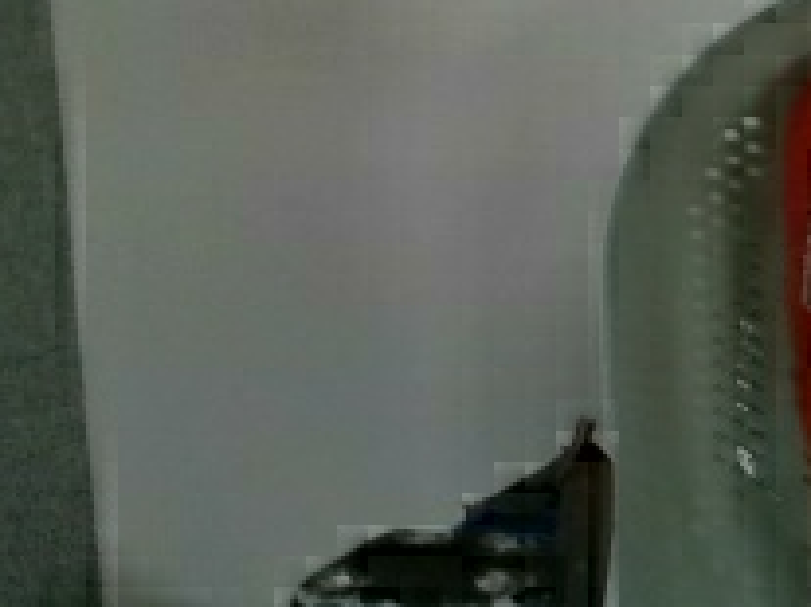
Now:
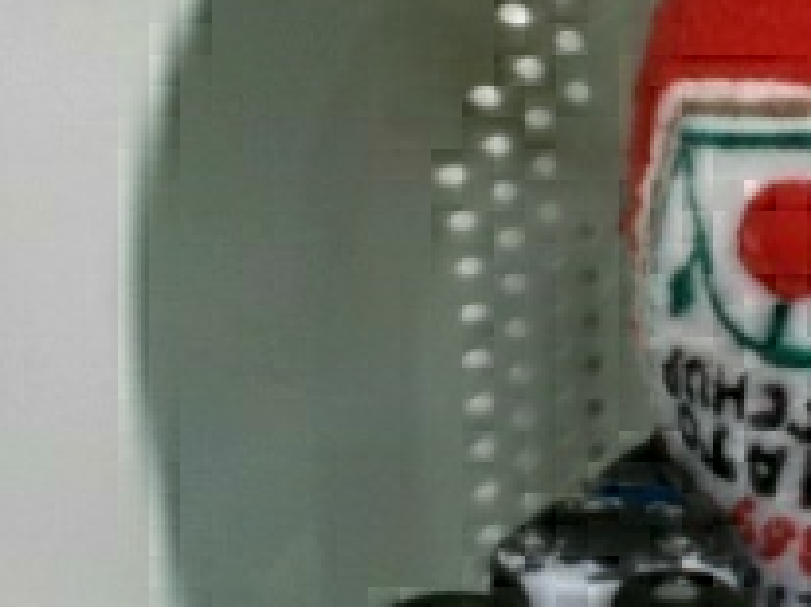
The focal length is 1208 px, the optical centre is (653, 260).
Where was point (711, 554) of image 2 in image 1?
on the gripper
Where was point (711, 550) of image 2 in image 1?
on the gripper
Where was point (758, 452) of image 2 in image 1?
moved
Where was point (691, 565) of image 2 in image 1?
on the gripper
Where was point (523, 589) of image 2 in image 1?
on the gripper
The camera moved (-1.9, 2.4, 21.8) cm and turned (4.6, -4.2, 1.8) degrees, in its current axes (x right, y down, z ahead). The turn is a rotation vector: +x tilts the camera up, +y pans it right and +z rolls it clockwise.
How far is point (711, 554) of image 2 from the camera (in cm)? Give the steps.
In image 1: it moves with the camera, so can't triangulate
Depth by eye: about 12.2 cm
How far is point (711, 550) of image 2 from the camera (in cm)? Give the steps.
In image 1: it moves with the camera, so can't triangulate
Depth by eye: about 12.3 cm
